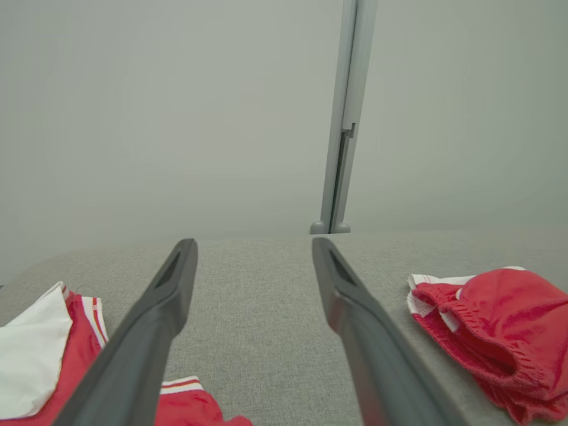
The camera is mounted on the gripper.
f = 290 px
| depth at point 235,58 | 25 inches. |
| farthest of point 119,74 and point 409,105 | Point 409,105. |
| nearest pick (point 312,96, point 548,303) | Point 548,303. |
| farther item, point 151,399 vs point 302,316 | Point 302,316. |
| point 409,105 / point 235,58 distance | 16 inches. |
